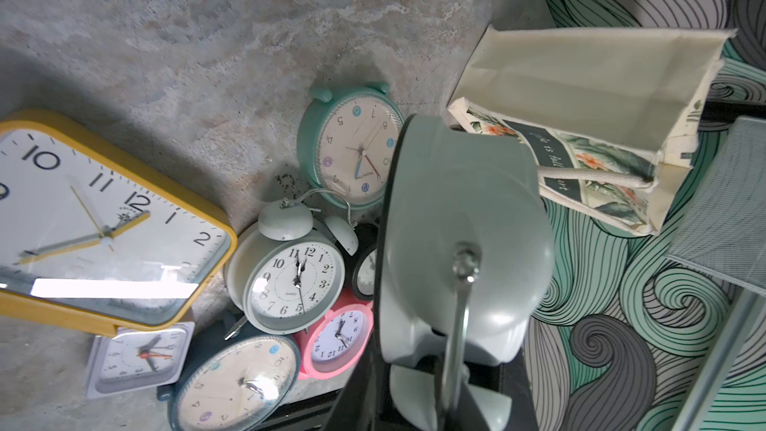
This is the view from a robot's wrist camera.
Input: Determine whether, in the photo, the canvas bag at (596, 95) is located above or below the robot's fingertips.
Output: above
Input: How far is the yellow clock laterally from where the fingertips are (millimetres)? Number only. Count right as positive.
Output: -209
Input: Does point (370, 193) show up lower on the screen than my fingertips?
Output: no
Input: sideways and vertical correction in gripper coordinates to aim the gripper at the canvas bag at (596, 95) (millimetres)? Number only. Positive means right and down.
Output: [+209, -42]
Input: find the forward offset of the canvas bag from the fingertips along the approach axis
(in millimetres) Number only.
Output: 264
